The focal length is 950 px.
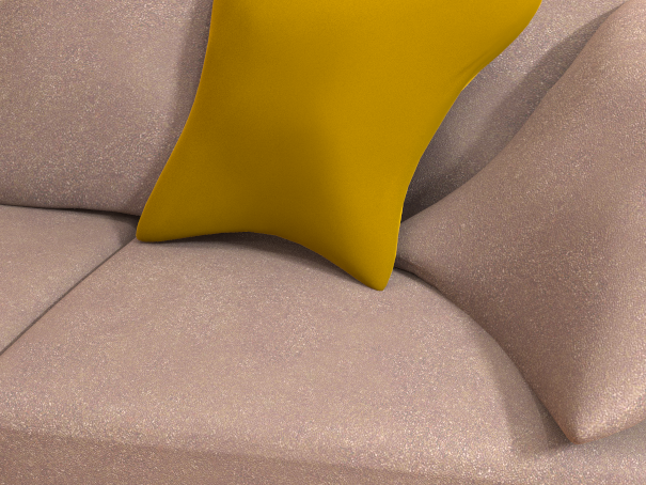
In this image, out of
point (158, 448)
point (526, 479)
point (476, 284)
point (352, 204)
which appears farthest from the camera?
point (352, 204)

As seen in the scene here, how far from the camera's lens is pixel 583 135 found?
4.34 feet

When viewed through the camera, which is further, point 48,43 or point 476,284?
point 48,43

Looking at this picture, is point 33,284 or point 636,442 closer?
point 636,442

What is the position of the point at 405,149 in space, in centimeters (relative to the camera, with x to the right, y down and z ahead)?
(13, -15, 150)

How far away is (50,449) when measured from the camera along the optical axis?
3.98 feet

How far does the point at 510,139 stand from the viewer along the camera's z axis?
64.5 inches

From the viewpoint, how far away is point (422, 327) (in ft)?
4.46

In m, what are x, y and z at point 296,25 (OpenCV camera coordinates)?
(-0.04, -0.35, 1.57)

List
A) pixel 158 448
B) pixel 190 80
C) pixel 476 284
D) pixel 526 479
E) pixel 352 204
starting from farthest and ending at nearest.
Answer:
pixel 190 80
pixel 352 204
pixel 476 284
pixel 158 448
pixel 526 479

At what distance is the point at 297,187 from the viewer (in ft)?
5.01

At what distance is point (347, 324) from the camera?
1.37m

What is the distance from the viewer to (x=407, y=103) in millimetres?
1499

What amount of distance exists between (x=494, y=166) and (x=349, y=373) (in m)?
0.45

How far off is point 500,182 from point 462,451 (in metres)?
0.47

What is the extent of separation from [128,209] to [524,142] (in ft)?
2.65

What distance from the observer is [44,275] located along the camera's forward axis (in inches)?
62.7

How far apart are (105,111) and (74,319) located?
536 mm

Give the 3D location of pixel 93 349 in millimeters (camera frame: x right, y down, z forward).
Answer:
(-320, 150, 1328)

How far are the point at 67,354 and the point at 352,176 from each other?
1.65 feet

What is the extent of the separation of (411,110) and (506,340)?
0.41m

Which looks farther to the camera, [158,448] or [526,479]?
[158,448]

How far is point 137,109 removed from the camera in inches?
71.0
